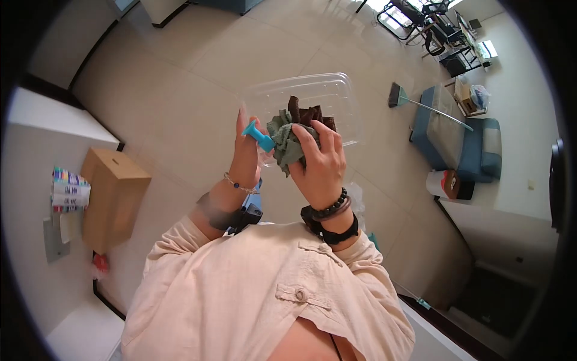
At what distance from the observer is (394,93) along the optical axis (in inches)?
48.51

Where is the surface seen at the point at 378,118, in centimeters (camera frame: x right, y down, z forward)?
(80.3, -58.1, 132.5)

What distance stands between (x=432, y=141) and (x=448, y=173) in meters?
0.315

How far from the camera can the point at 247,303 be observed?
0.165 metres

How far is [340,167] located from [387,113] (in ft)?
4.748

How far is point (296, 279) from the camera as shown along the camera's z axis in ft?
0.685

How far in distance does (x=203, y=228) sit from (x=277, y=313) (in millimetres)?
187

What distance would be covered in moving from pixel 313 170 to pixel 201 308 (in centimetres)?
22.3

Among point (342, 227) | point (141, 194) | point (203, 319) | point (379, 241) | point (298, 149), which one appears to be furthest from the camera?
point (379, 241)

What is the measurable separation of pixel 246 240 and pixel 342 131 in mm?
244

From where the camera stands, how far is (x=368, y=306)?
195mm

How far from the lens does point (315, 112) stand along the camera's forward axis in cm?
26.4

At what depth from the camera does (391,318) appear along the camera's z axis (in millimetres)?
175

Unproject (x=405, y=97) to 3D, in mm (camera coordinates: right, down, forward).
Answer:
(1059, -774, 1191)

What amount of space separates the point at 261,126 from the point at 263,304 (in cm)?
24.8

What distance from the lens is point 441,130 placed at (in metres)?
0.999

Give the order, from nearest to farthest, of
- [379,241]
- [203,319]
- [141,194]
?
1. [203,319]
2. [141,194]
3. [379,241]

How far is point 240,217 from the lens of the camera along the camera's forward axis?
312mm

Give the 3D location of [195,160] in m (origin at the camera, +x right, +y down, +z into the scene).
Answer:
(-0.704, -0.211, 1.347)

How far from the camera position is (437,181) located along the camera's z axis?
131.4 cm

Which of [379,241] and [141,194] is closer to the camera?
[141,194]
